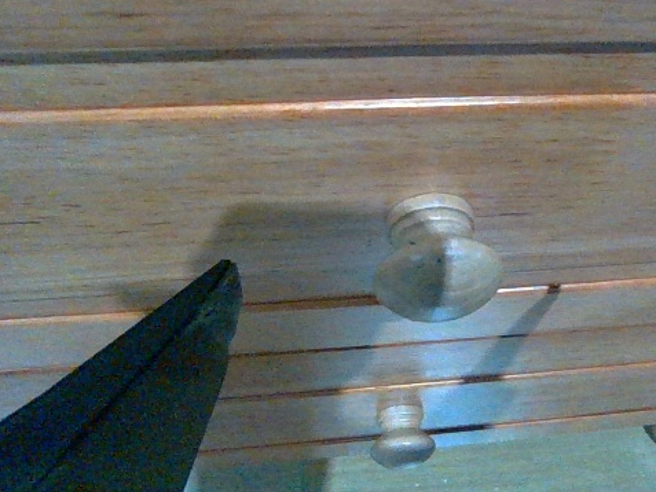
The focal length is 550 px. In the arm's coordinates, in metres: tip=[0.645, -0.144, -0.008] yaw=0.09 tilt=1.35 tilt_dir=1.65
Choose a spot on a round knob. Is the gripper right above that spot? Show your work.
Round knob: at (440, 272)
Spot straight below the gripper: (455, 285)
Offset right in the picture ≈ -0.003 m
Offset up in the picture ≈ -0.004 m
Picture right, in the arm's axes = (cos(yaw), sin(yaw)) = (cos(0.09), sin(0.09)) = (0.996, 0.090)
Picture up, in the arm's axes = (-sin(yaw), cos(yaw)) = (-0.090, 0.996)
Move = offset right * picture right + offset up * picture up = -0.003 * (0.996, 0.090) + (-0.004) * (-0.090, 0.996) = (-0.003, -0.004) m
Target = tip + move = (0.645, -0.144) + (-0.003, -0.004) = (0.642, -0.148) m
Distance to move = sqrt((-0.003)^2 + (-0.004)^2) = 0.005 m
Lined up (within 0.02 m)? 0.005 < 0.02, so yes
